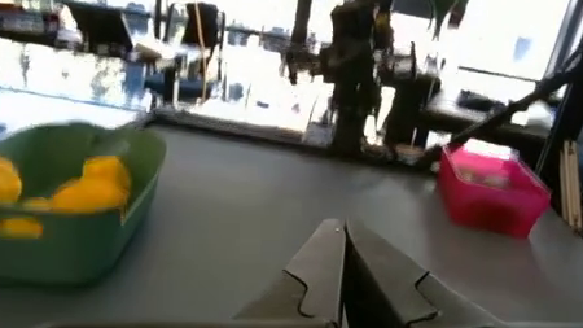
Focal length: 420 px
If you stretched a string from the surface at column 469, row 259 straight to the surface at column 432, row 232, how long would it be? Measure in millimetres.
62
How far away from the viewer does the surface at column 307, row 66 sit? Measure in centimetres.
59.9
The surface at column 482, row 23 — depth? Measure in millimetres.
2984
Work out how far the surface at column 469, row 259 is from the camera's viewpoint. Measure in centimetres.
48.5
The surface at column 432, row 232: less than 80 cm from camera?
Yep
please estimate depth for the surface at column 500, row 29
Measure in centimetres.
298.6
